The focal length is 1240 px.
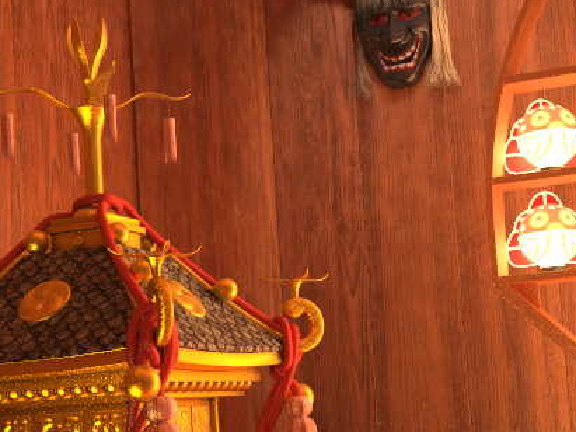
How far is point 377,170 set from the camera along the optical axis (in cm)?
353

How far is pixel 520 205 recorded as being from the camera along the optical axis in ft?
11.0

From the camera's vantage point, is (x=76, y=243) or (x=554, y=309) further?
(x=554, y=309)

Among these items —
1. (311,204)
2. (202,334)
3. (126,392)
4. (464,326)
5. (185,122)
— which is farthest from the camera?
(311,204)

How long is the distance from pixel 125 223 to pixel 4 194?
1.41 feet

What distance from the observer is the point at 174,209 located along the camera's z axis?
3051 millimetres

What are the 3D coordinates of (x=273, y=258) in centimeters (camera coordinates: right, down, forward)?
(-4, 12, 358)

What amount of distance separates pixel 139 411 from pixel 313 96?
6.15ft

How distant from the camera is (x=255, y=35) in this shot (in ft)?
12.0

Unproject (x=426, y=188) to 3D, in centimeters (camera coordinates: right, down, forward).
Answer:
(39, -8, 347)

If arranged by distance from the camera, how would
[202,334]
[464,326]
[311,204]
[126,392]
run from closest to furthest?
1. [126,392]
2. [202,334]
3. [464,326]
4. [311,204]

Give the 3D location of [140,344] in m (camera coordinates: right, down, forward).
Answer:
(-0.21, 0.18, 1.75)

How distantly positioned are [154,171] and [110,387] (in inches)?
46.5

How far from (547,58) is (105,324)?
6.28 feet

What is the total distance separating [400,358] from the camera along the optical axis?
11.3 ft

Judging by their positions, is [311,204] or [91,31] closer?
[91,31]

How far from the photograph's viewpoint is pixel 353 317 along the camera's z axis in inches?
138

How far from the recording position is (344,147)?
3583 mm

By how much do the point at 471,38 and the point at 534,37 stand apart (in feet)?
0.58

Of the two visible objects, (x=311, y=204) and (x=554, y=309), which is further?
(x=311, y=204)

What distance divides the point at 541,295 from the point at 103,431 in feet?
5.59

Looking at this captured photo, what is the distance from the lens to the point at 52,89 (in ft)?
8.58

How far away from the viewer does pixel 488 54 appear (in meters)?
3.45
